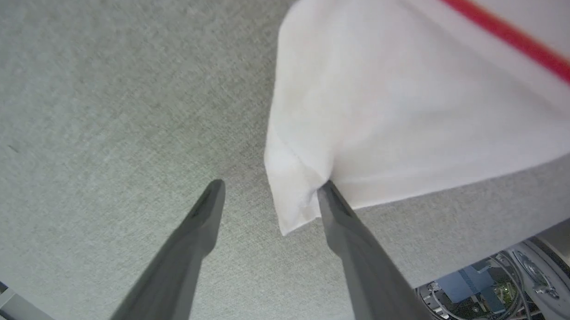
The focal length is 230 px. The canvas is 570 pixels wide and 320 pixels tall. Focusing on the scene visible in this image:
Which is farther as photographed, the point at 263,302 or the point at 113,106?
the point at 263,302

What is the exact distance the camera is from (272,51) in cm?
8.3

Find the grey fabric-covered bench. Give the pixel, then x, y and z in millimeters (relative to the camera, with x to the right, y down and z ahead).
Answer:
(101,108), at (-82, -23, 97)

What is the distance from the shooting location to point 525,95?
0.088 meters

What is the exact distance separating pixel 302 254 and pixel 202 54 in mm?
112

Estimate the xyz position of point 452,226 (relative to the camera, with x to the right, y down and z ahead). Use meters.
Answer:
(0.092, 0.036, 0.125)

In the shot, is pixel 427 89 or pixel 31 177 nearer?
pixel 427 89

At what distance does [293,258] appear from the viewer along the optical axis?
0.132 metres

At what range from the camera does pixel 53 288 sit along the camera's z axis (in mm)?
161

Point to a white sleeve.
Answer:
(401, 108)

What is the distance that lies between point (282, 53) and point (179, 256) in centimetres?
7.6

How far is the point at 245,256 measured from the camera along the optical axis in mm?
131

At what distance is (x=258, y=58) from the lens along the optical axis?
0.084 metres

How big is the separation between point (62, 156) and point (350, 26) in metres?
0.148

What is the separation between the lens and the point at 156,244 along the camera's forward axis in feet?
0.423

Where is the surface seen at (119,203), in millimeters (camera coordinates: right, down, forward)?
(-88, 23, 118)

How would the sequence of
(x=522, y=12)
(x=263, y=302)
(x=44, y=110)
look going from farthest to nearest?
(x=263, y=302), (x=44, y=110), (x=522, y=12)

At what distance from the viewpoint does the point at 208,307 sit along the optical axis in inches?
6.10
